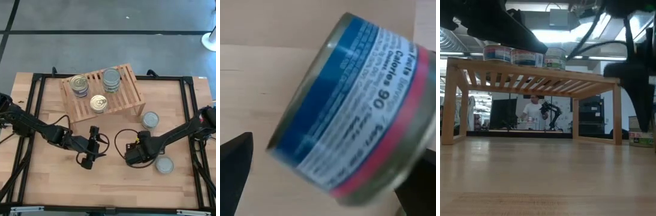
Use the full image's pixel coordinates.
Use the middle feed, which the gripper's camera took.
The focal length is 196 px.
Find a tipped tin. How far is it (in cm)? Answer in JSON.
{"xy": [361, 114], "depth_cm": 6.2}
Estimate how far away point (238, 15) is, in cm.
14.0
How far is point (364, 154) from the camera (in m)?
0.064
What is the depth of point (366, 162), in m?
0.065
